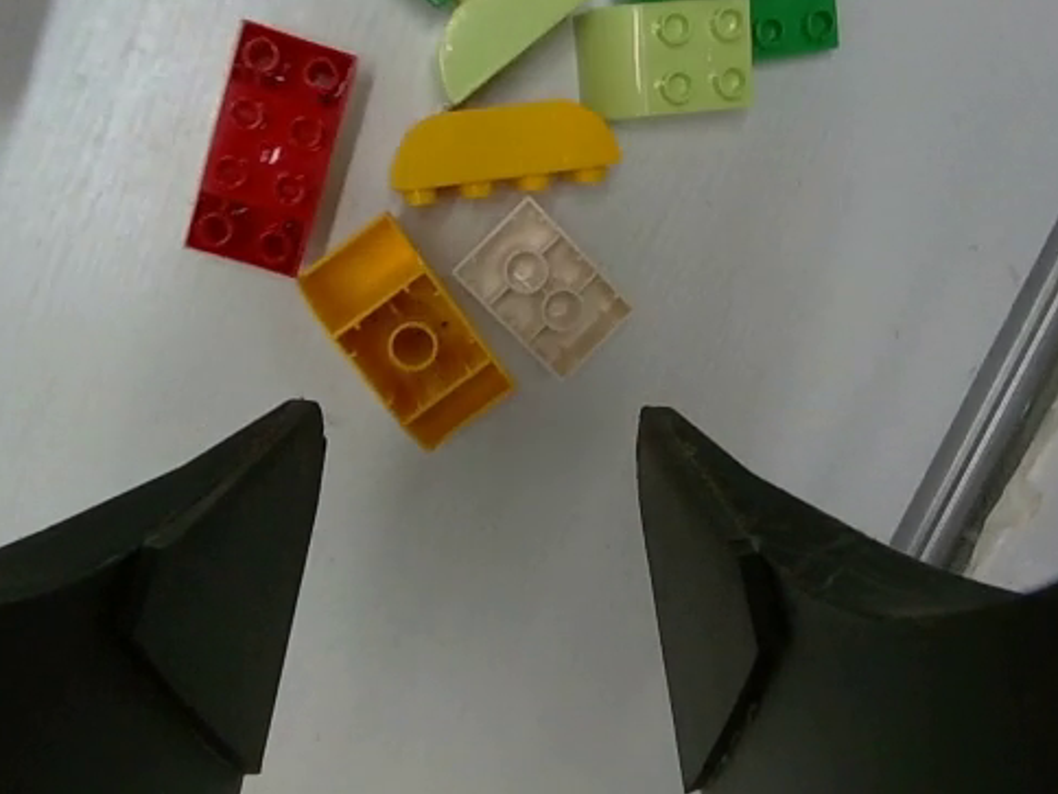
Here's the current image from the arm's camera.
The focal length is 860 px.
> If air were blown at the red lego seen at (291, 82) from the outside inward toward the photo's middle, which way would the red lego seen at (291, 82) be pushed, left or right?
right
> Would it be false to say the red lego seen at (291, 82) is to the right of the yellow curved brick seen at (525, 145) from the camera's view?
yes
